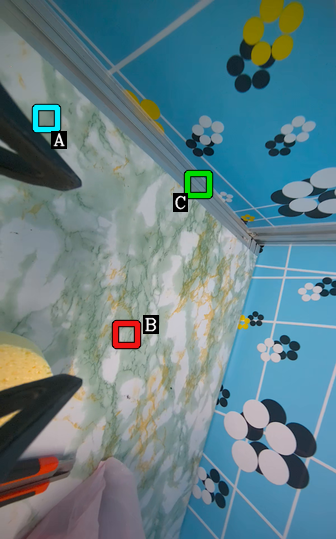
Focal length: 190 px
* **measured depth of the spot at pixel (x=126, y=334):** 10.1 in.
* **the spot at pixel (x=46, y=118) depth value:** 6.7 in.
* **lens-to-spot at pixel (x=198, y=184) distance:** 12.8 in.
